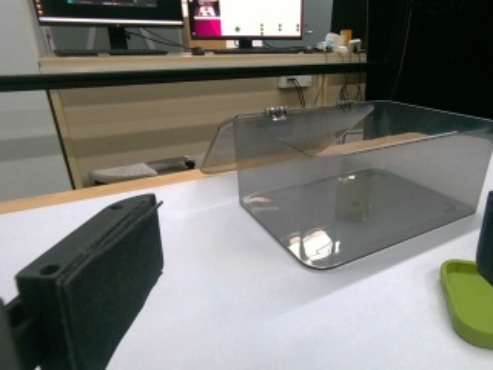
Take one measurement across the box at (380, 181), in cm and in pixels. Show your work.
Real size ~ 25.1 cm
Opposite edges: (240, 193), (484, 173)
Size in the image = sqrt((484 - 240)**2 + (193 - 173)**2) = 245 px
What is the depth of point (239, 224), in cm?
33.9
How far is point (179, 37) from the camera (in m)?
1.857
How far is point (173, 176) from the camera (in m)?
0.522
